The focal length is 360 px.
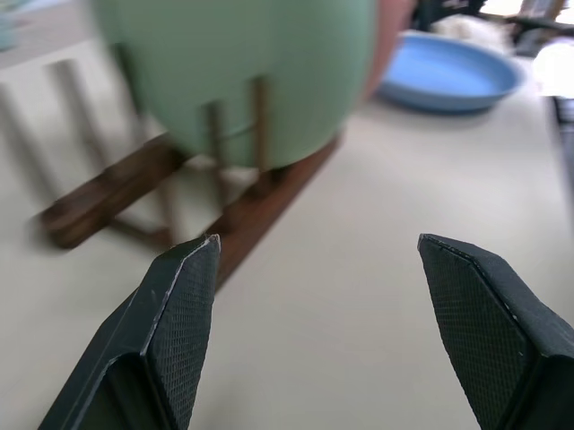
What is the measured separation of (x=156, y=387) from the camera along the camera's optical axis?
60 mm

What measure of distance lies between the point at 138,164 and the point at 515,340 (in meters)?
0.245

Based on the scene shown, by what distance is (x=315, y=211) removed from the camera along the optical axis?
0.252m

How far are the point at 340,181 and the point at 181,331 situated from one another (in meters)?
0.223

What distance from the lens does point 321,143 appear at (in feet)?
0.732

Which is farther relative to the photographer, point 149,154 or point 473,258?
point 149,154

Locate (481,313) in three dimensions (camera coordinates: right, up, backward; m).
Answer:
(0.039, -0.020, -0.071)

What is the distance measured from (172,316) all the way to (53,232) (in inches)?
7.23

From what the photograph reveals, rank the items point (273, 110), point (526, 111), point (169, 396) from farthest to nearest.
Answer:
1. point (526, 111)
2. point (273, 110)
3. point (169, 396)

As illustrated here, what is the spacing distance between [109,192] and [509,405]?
0.229 m

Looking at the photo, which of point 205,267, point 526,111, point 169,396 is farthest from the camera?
point 526,111

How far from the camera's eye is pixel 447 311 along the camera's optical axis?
87 mm

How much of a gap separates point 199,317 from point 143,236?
15.3 centimetres

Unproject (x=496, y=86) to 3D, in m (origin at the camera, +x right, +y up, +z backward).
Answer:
(0.246, 0.153, -0.410)

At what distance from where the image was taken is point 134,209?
0.791 ft

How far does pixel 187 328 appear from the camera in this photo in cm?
7.5

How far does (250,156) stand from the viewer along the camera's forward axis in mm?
222

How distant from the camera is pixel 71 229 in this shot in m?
0.209

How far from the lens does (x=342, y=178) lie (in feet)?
0.925

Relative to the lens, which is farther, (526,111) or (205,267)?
(526,111)

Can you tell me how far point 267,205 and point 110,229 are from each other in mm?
105

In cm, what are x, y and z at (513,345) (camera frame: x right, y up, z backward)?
(4.0, -2.3, -6.1)

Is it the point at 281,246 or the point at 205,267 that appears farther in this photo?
the point at 281,246
